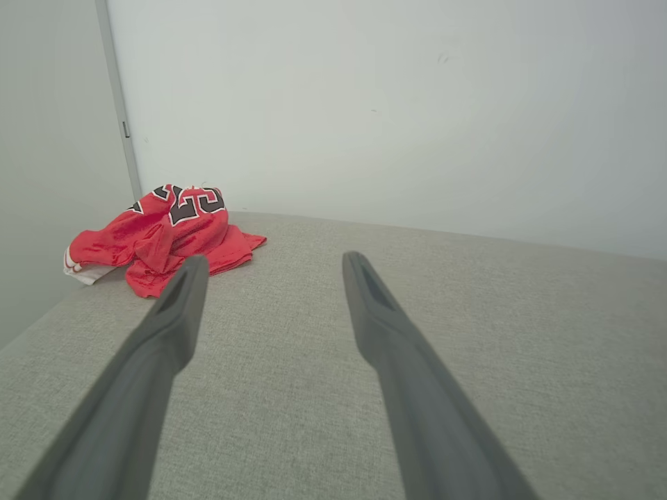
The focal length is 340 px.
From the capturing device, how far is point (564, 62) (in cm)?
58.0

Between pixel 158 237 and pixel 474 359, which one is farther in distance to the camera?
pixel 158 237

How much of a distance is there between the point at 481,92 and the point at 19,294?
865mm

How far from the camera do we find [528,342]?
315mm

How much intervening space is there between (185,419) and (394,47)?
636mm

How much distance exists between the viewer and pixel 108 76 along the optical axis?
2.072 feet

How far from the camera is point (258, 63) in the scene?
63.1 centimetres

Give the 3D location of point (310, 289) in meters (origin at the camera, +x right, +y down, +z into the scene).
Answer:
(-0.024, 0.042, 0.360)

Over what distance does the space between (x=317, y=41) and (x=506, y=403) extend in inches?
24.38

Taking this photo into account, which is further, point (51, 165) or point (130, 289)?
point (51, 165)

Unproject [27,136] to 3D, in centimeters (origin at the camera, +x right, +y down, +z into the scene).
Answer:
(-49.9, -18.6, 48.4)

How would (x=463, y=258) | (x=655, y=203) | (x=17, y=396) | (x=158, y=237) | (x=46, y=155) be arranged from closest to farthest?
(x=17, y=396) < (x=158, y=237) < (x=463, y=258) < (x=46, y=155) < (x=655, y=203)

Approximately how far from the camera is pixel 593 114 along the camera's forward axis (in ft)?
1.996

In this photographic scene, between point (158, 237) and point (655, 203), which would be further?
point (655, 203)

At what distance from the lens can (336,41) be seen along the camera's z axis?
60.2 centimetres

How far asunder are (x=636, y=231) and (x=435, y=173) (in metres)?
0.389

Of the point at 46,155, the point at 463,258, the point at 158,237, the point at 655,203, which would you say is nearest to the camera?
the point at 158,237

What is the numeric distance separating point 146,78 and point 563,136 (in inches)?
32.14

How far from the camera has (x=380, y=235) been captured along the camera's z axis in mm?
499

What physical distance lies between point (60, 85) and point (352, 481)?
0.730m

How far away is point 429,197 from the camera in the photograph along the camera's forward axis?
0.706 m

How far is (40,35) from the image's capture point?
0.480 m

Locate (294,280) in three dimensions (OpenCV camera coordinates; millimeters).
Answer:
(-43, 34, 373)
